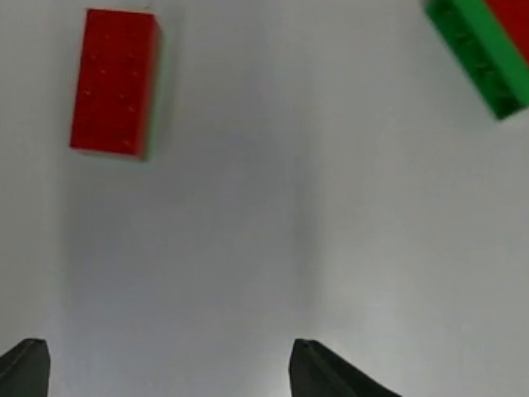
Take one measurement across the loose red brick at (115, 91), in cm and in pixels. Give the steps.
True size ≈ 6.4 cm
Edge pixels: (108, 152), (126, 12)
Apparent size = sqrt((126 - 108)^2 + (152 - 12)^2) = 141 px
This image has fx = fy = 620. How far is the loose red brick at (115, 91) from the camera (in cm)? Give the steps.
Distance from the camera = focal length * true size / apparent size = 620 * 6.4 / 141 = 28.1 cm
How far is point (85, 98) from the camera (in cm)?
27.9
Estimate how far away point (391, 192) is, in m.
0.291
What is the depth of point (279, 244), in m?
0.299
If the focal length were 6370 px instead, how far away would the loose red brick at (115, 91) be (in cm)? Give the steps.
Distance from the camera = focal length * true size / apparent size = 6370 * 6.4 / 141 = 289.1 cm
